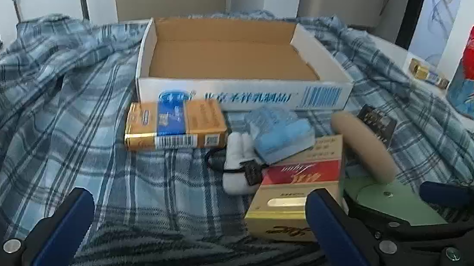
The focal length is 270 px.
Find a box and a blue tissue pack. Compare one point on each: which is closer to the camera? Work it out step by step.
Box: pixel (275, 215), depth ≈ 14.2 cm
Blue tissue pack: pixel (280, 134), depth ≈ 18.4 cm
Depths: 14.2 < 18.4
Closer: box
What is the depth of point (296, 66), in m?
0.363
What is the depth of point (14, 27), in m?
1.357
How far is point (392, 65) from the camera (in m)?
0.325
